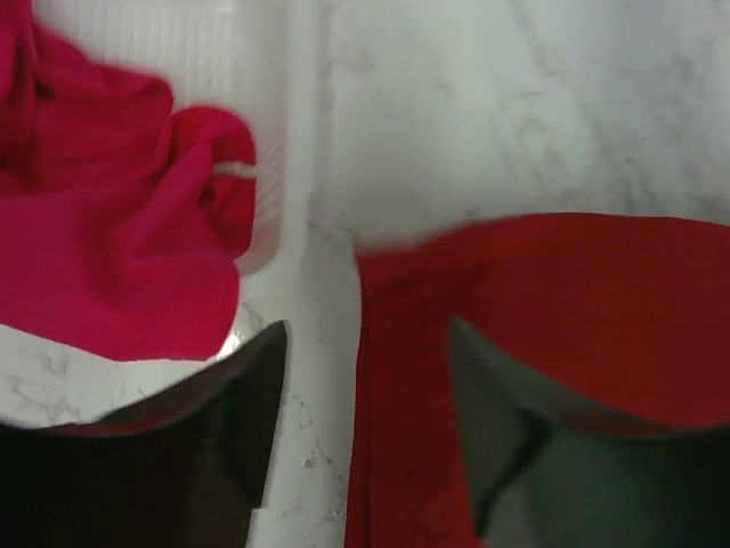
In terms of distance to the camera, between the surface at (615, 146) and the crumpled pink t-shirt near (103, 250) the larger belongs to the surface at (615, 146).
